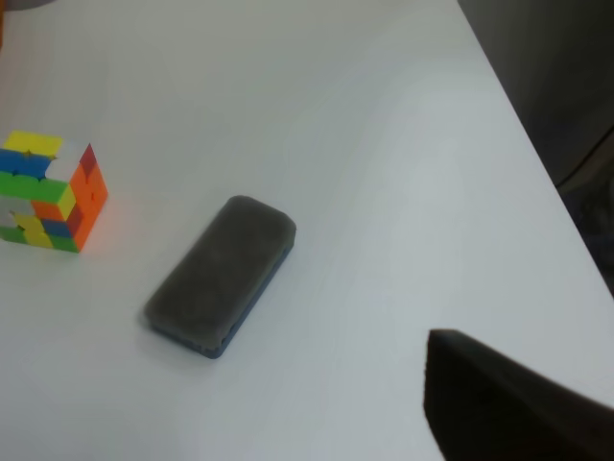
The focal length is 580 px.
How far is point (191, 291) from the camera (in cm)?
34.2
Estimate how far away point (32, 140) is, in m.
0.354
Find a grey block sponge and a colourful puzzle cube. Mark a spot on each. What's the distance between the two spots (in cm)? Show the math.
Grey block sponge: pixel (222, 275), depth ≈ 35.0 cm
Colourful puzzle cube: pixel (48, 192), depth ≈ 33.5 cm
Gap in the image plane ≈ 10.7 cm
Depth gap = 35.0 - 33.5 = 1.5 cm
Straight-line distance = √(gap in the image plane² + depth gap²) = √(10.7² + 1.5²) = 10.8 cm
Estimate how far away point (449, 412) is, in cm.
10.8
